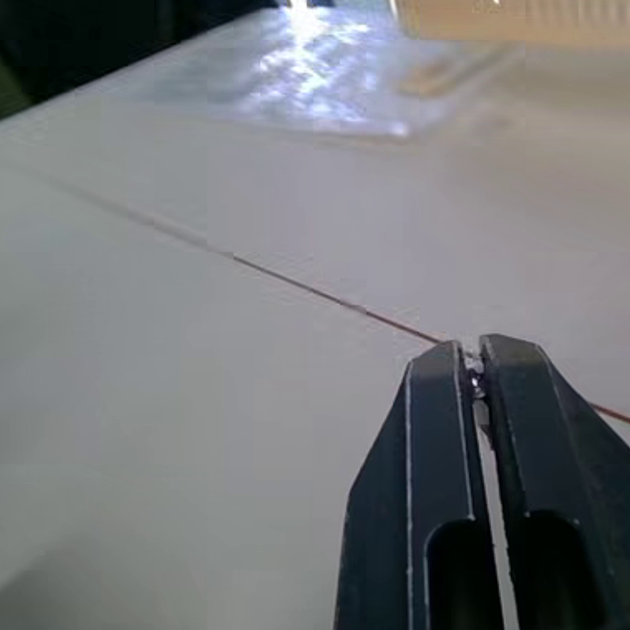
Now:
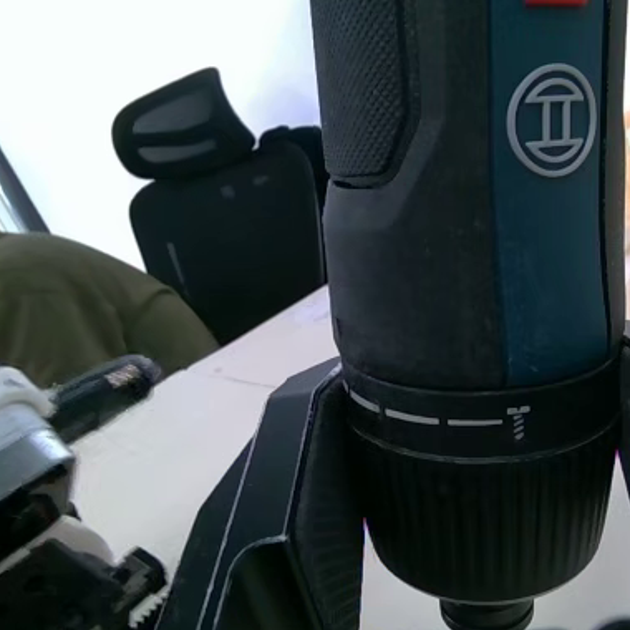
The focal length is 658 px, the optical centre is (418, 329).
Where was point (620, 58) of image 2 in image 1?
moved
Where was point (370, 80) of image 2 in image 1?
moved
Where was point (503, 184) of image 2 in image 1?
moved
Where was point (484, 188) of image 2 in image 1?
moved
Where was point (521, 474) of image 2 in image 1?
moved
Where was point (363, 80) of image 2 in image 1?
moved
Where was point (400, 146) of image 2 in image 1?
moved
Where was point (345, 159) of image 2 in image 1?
moved
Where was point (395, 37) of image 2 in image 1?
moved
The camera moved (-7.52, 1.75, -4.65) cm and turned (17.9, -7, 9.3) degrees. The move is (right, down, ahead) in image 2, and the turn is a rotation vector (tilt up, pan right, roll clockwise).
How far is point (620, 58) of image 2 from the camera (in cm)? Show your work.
Same point in image 1: it moved, so can't triangulate
Estimated depth ≈ 7.1 cm
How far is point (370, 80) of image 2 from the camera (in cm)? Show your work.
Same point in image 1: it moved, so can't triangulate
Estimated depth ≈ 6.8 cm
